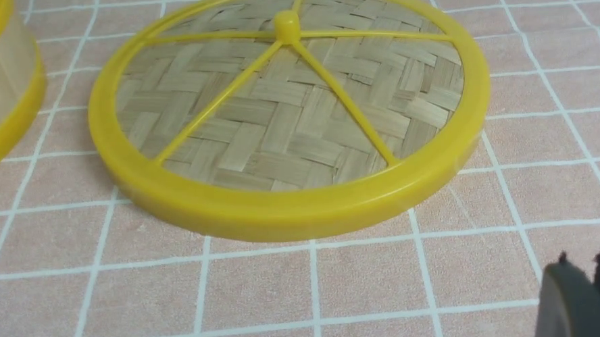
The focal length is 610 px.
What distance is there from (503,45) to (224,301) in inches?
9.44

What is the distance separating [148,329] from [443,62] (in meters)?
0.21

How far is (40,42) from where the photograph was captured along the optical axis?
433 mm

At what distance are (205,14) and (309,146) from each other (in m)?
0.15

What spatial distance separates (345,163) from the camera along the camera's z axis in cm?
28.6

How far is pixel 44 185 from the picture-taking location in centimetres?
32.8

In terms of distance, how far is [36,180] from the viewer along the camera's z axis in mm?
331

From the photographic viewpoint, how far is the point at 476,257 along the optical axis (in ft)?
0.87

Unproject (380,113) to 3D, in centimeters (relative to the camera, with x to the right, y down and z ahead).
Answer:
(4.0, -2.8, 30.5)

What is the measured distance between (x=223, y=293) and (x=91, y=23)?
0.26 metres

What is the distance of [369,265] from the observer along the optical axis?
0.27 meters

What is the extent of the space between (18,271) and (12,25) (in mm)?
144

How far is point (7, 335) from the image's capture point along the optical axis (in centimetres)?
26.4

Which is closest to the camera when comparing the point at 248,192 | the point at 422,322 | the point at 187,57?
the point at 422,322

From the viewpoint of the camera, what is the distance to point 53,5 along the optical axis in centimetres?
46.7

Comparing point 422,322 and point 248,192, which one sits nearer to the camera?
point 422,322

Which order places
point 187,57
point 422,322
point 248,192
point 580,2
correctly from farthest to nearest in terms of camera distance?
point 580,2
point 187,57
point 248,192
point 422,322

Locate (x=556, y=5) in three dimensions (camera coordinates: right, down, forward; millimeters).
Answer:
(176, -113, 411)

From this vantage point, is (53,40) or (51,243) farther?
(53,40)

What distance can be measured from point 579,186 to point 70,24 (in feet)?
1.16

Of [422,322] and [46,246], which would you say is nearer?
[422,322]

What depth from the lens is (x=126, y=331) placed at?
0.849ft

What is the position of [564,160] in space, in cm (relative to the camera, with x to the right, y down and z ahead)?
(13.4, -0.4, 30.3)
